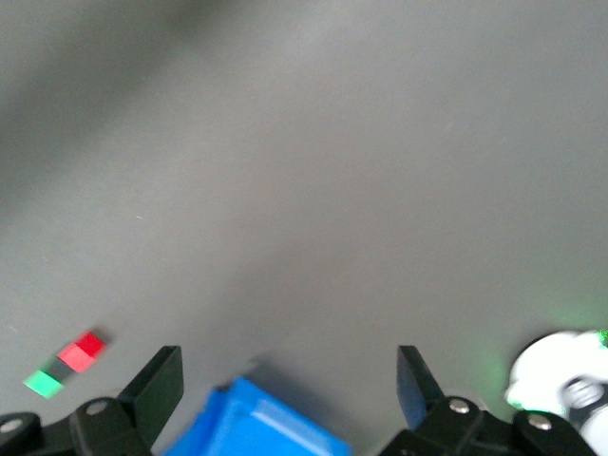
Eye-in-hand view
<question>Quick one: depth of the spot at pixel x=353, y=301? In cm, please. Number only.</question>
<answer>59.7</answer>
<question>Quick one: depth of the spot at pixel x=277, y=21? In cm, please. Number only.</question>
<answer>45.3</answer>
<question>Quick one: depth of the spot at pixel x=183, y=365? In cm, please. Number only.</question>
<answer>59.7</answer>
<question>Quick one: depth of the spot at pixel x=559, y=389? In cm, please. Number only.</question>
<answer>58.5</answer>
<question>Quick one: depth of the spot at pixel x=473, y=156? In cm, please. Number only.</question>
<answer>54.1</answer>
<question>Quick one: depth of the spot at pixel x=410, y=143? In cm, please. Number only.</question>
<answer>52.4</answer>
